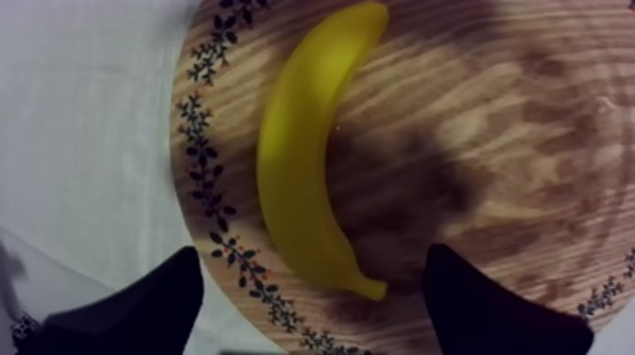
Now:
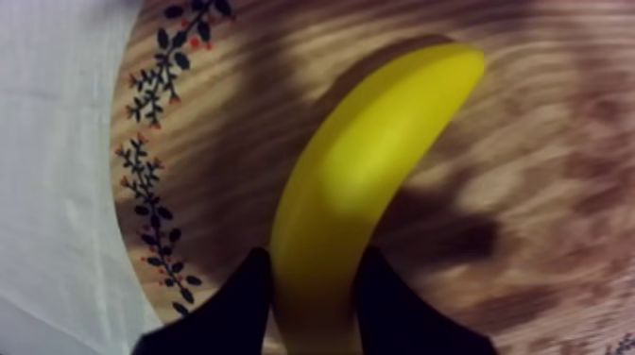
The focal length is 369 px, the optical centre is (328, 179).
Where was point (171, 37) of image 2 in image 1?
[224, 20]
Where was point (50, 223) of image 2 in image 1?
[107, 175]
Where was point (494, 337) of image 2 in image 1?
[483, 269]
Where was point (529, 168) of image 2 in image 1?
[492, 113]
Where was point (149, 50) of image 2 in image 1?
[207, 30]
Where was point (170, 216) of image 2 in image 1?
[215, 155]
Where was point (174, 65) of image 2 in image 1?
[225, 40]
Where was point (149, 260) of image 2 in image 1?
[194, 194]
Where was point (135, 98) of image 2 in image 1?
[194, 64]
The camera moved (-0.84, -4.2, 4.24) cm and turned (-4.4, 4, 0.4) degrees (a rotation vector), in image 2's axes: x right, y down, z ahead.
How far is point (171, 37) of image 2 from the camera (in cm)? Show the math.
In image 1: (224, 20)
Lens distortion: too large to triangulate
Depth ~ 11.7 cm
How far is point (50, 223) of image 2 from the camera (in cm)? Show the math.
In image 1: (107, 175)
Lens distortion: too large to triangulate
Depth ~ 16.0 cm
